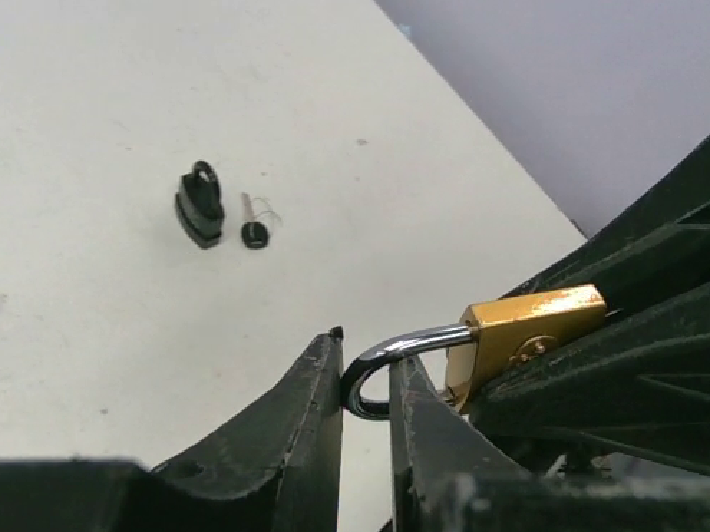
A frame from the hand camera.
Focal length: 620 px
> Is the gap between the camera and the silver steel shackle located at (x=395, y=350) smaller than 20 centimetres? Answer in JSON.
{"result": true}
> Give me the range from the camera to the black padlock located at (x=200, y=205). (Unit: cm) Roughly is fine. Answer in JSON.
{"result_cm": 56}
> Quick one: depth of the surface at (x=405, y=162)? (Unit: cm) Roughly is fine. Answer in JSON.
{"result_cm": 73}
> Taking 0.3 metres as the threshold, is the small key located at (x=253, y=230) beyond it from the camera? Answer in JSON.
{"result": true}
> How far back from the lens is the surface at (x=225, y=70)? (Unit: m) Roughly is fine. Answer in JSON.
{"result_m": 0.69}
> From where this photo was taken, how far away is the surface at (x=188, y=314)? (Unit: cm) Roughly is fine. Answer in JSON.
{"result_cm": 56}
